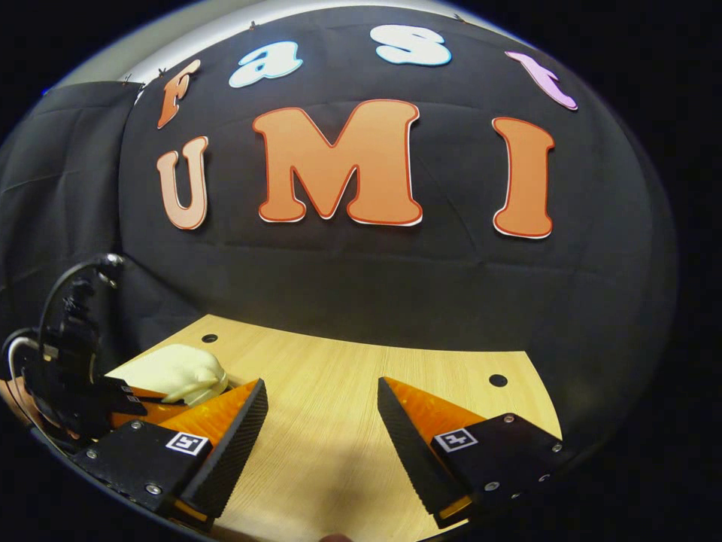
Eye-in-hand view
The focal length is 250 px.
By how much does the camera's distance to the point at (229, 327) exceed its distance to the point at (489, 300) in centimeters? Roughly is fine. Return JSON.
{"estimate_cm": 18}
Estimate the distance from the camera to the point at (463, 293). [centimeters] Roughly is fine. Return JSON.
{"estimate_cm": 54}
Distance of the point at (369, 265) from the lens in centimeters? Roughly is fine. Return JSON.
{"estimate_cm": 55}
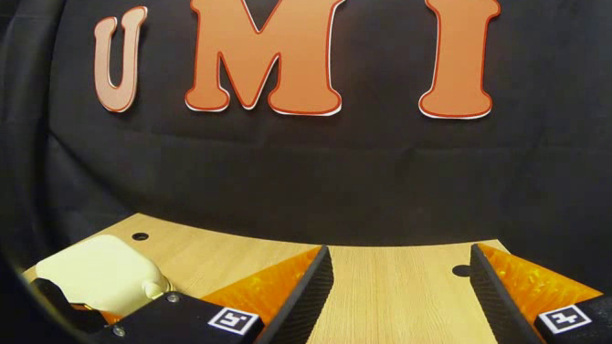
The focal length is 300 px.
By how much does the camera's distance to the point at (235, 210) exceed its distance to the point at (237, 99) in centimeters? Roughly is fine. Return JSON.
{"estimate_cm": 14}
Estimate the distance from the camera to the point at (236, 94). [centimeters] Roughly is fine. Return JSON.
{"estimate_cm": 61}
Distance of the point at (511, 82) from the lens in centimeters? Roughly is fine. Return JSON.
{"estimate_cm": 47}
